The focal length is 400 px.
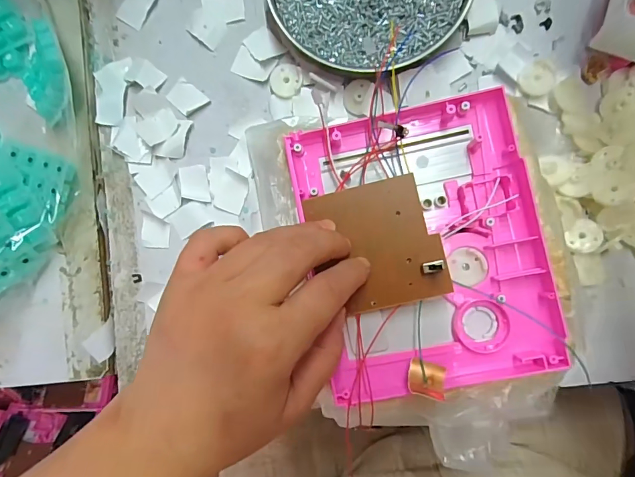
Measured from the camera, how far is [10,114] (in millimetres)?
288

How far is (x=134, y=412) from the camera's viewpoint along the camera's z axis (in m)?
0.18

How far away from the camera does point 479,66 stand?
28.0 cm

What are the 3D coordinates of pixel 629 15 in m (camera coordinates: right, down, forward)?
(0.190, -0.136, 0.246)

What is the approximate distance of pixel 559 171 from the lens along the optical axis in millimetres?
258

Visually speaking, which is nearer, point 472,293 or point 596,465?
point 472,293

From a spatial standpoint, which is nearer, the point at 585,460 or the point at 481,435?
the point at 481,435

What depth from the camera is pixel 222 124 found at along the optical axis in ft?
0.95

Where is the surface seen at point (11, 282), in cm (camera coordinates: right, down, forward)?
(-19.9, 2.9, 26.3)

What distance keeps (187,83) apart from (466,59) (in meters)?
0.20

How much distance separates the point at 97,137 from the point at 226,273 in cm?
18.1

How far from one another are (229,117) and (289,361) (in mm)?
188

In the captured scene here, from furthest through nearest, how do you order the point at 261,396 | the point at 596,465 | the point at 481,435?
the point at 596,465, the point at 481,435, the point at 261,396

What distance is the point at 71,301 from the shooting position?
282mm

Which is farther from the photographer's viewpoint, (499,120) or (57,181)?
(57,181)

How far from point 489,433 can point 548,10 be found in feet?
0.91

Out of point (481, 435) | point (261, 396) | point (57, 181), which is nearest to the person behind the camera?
point (261, 396)

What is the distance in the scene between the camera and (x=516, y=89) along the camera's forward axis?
27.4 centimetres

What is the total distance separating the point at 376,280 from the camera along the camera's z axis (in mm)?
237

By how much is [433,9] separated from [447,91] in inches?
2.01

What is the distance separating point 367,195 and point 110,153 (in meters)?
0.19

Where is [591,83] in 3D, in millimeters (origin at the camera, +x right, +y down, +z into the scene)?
(184, -104, 272)

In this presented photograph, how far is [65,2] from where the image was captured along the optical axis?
0.957 feet
